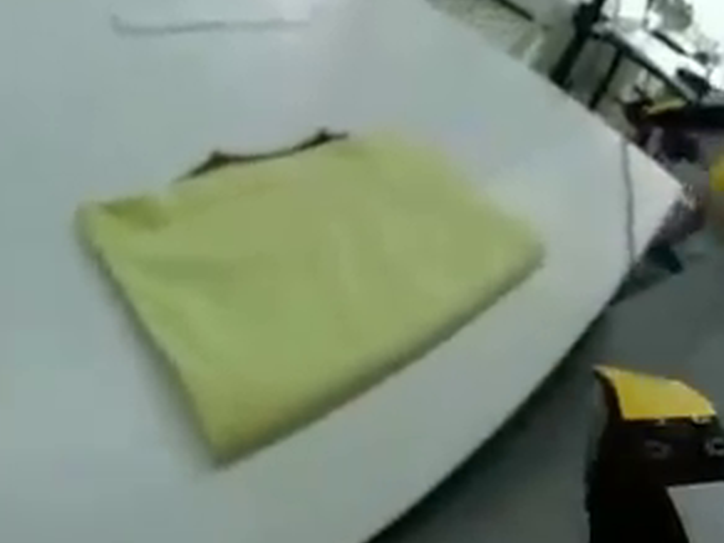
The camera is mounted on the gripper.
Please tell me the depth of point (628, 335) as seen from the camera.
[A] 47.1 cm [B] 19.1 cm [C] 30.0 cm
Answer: A
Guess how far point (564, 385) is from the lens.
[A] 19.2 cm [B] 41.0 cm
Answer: B
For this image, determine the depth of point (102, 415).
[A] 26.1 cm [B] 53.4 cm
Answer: A
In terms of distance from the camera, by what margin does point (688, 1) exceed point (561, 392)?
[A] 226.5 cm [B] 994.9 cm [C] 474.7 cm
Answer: A
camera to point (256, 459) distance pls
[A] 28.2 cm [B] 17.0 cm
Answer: A
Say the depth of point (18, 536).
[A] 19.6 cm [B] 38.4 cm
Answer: A
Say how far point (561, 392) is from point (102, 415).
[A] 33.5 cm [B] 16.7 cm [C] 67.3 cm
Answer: A
